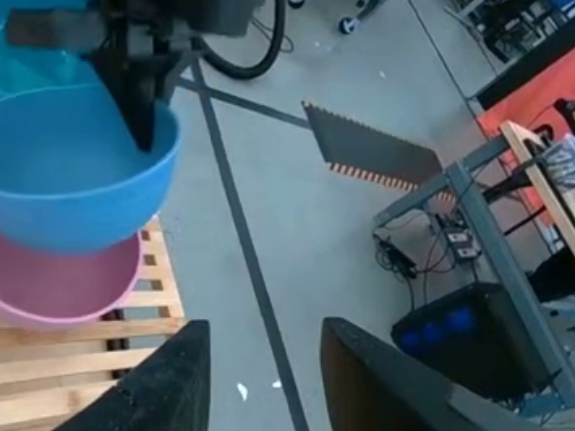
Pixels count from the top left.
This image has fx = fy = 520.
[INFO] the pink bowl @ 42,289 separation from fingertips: 30.3 cm
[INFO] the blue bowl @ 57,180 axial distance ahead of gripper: 29.0 cm
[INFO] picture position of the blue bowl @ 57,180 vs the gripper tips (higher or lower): Higher
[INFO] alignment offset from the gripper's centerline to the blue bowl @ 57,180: Left: 12.9 cm; down: 3.4 cm
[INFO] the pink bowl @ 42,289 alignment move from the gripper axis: Left: 13.5 cm; down: 10.5 cm
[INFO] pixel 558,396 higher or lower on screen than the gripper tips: Lower
